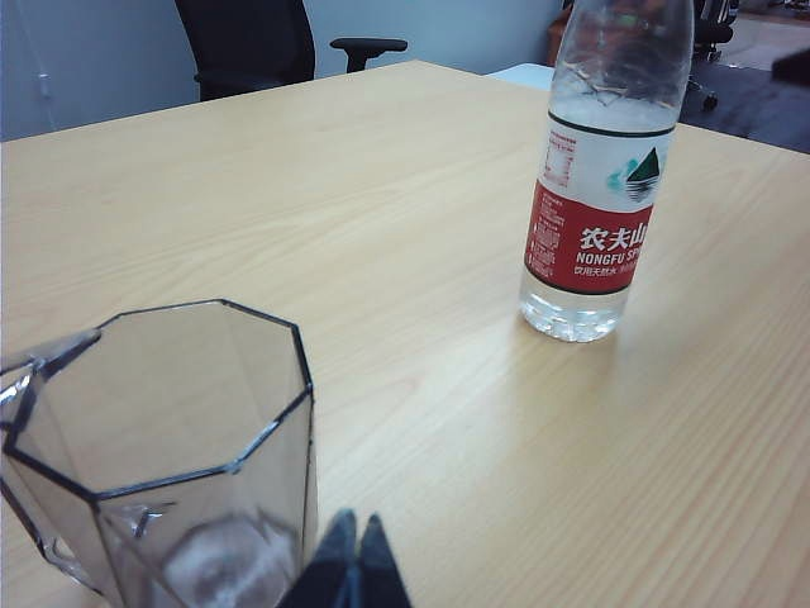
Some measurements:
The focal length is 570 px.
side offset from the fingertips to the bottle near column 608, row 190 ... right by 10 centimeters
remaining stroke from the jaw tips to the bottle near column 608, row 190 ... 22 centimeters
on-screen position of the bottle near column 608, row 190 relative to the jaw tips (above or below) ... above
